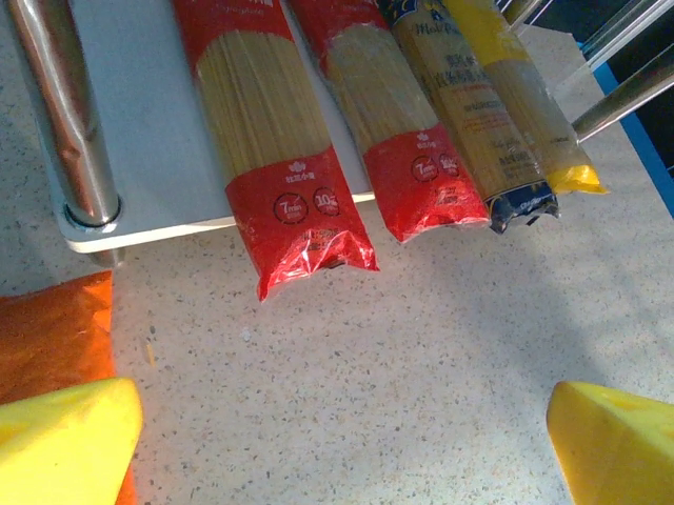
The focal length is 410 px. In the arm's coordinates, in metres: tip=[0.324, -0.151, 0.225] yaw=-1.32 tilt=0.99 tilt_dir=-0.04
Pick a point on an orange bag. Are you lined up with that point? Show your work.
Orange bag: pixel (55, 330)
Spot straight below the gripper: (213, 434)
Error right in the picture ≈ -0.097 m
Error up in the picture ≈ 0.047 m
Picture right, in the arm's axes = (cos(yaw), sin(yaw)) = (cos(-1.32), sin(-1.32)) = (0.248, -0.969)
Picture up, in the arm's axes = (-sin(yaw), cos(yaw)) = (0.969, 0.248)
Move = error right × picture right + error up × picture up = -0.097 × (0.248, -0.969) + 0.047 × (0.969, 0.248) = (0.021, 0.106) m
Goal = tip + move = (0.324, -0.151) + (0.021, 0.106) = (0.345, -0.045) m
Distance to move = √(0.021² + 0.106²) = 0.108 m
Lined up (within 0.02 m)? 0.108 ≥ 0.02, so no
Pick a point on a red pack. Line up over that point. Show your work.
Red pack: pixel (293, 207)
Spot straight below the gripper: (213, 434)
Error right in the picture ≈ 0.015 m
Error up in the picture ≈ 0.120 m
Picture right, in the arm's axes = (cos(yaw), sin(yaw)) = (cos(-1.32), sin(-1.32)) = (0.248, -0.969)
Picture up, in the arm's axes = (-sin(yaw), cos(yaw)) = (0.969, 0.248)
Move = error right × picture right + error up × picture up = 0.015 × (0.248, -0.969) + 0.120 × (0.969, 0.248) = (0.120, 0.015) m
Goal = tip + move = (0.324, -0.151) + (0.120, 0.015) = (0.444, -0.136) m
Distance to move = √(0.120² + 0.015²) = 0.121 m
Lined up before the move (within 0.02 m)? 0.121 ≥ 0.02, so no
